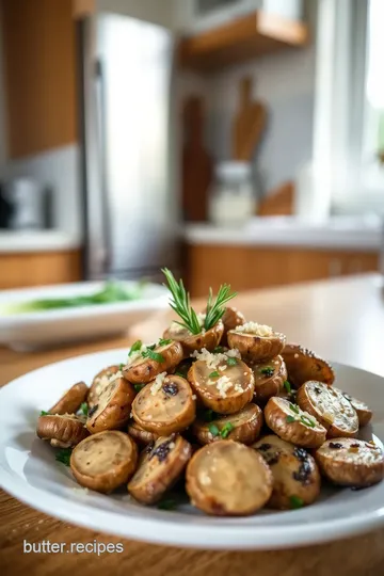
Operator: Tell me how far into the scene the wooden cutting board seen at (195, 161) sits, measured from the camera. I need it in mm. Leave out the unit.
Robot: 2929
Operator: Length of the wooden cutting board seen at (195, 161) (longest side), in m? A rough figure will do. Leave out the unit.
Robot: 0.44
